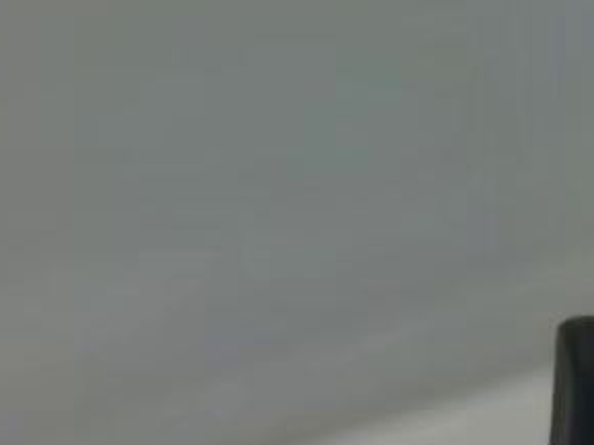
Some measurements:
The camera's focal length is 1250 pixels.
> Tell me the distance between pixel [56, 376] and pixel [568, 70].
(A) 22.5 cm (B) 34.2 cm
(B) 34.2 cm
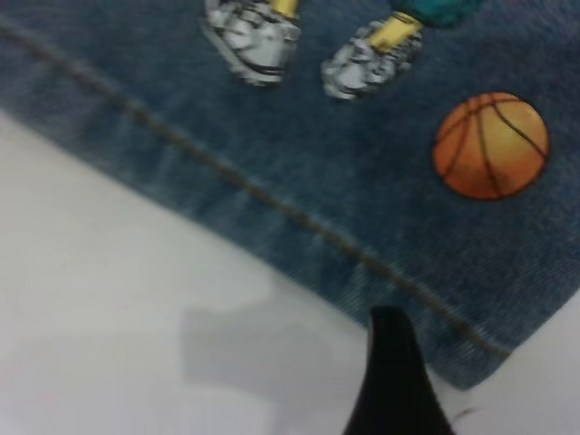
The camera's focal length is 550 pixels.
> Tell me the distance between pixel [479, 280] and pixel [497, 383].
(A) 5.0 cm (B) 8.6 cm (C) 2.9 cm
(C) 2.9 cm
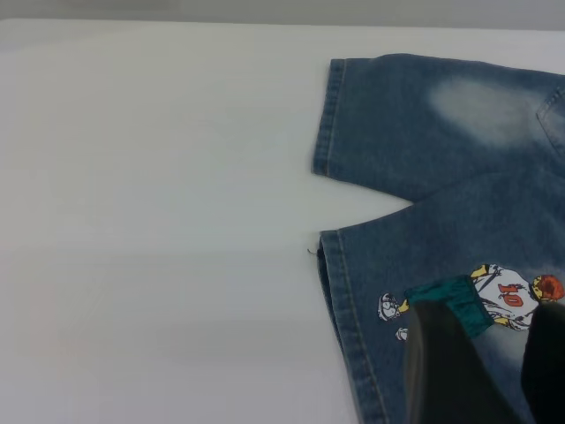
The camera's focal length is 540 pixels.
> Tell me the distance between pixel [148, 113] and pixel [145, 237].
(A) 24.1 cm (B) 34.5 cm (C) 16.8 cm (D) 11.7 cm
(C) 16.8 cm
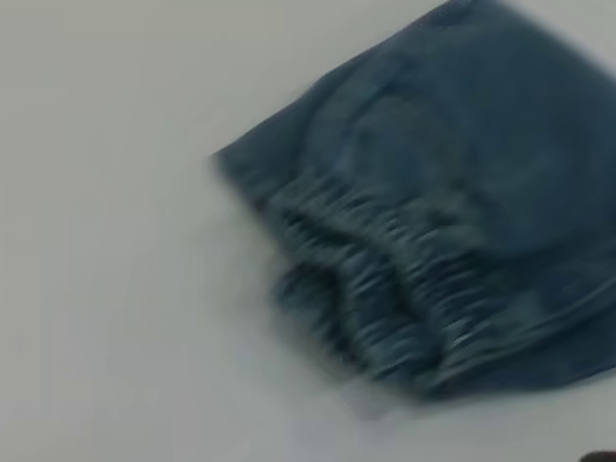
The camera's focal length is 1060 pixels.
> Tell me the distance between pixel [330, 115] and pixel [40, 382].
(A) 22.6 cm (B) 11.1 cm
(A) 22.6 cm
